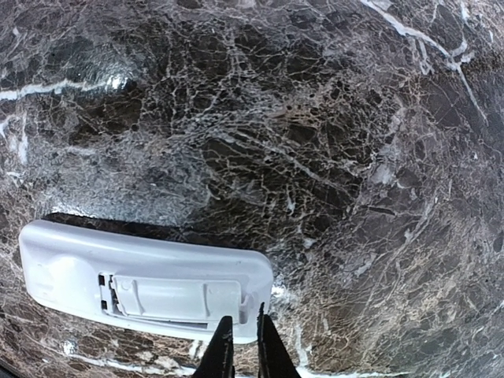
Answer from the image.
Guess how far the remote control is from the lens. Use cm.
10.6
What planar nudge makes the fingers point straight at the remote control, in cm? Use signs: + is right and down.
(-4.2, -0.8)
